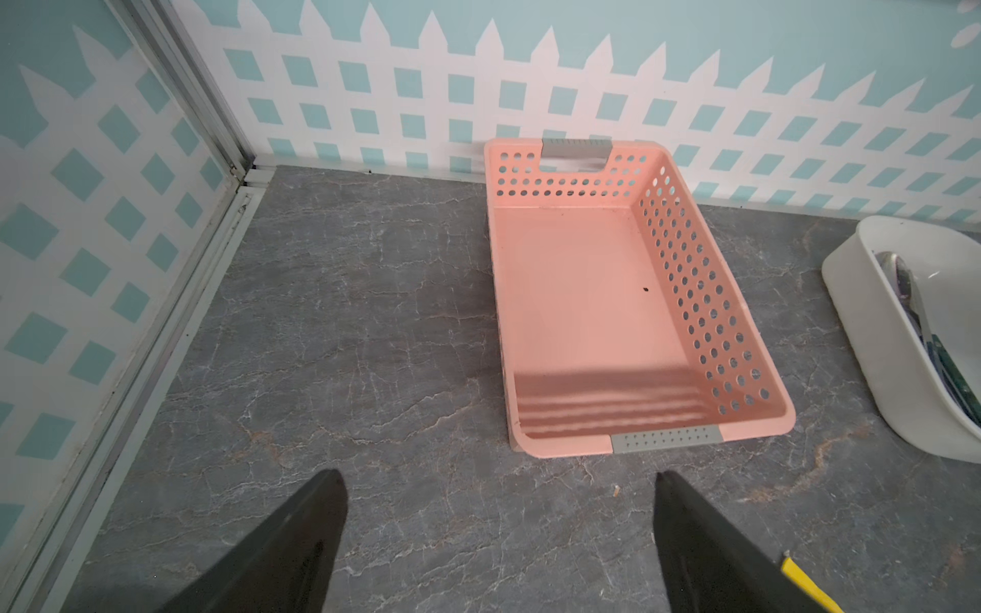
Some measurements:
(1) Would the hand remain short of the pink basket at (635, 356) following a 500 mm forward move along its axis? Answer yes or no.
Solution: No
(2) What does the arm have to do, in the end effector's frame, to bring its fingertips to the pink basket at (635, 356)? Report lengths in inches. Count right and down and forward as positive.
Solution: (+5.7, +4.7, +8.8)
